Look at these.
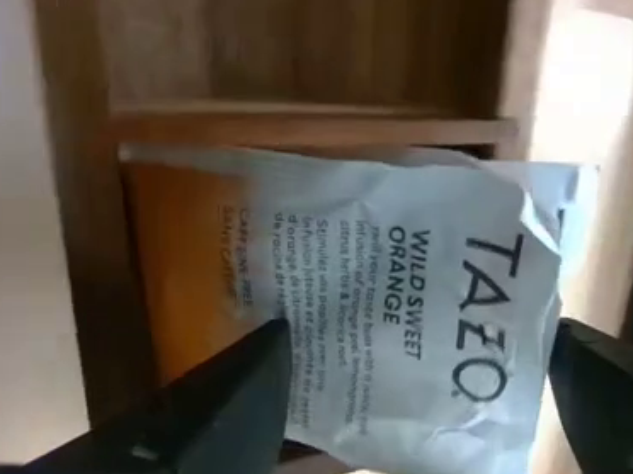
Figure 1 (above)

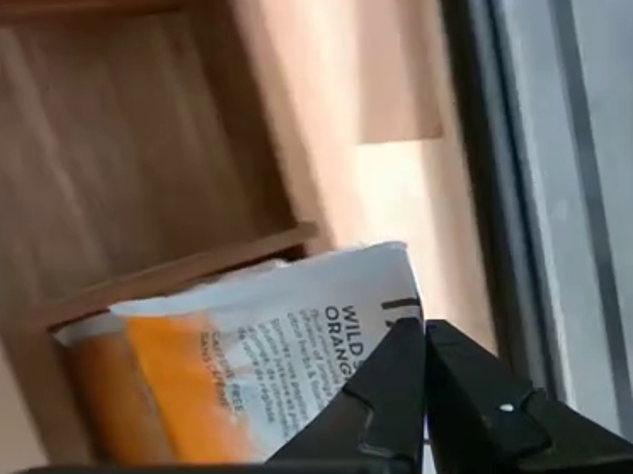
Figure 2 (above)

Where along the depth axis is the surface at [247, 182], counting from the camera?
19.2 cm.

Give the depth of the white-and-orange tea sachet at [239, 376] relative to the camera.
11.8 cm.

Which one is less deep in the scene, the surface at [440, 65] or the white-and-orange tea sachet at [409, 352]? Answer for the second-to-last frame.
The white-and-orange tea sachet at [409, 352].

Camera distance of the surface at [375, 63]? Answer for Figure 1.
13.4 cm.

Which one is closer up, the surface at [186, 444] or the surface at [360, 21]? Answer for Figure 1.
The surface at [186, 444].

